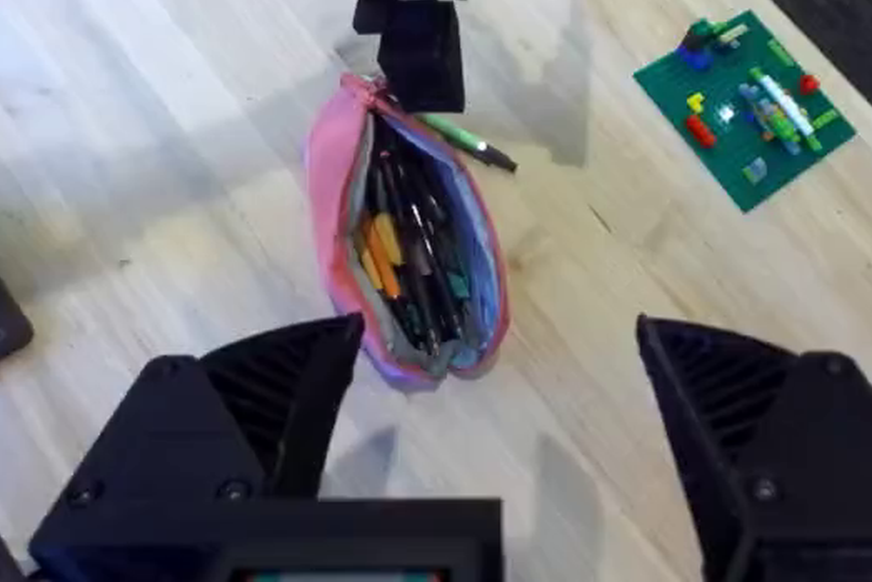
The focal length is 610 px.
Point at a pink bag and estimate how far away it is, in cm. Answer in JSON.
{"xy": [340, 137], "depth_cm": 40.0}
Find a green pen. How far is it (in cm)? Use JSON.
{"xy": [459, 132], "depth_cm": 49.5}
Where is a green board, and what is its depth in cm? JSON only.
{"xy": [671, 80], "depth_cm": 55.8}
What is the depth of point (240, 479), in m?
0.11
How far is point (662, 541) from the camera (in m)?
0.43
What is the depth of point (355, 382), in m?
0.43
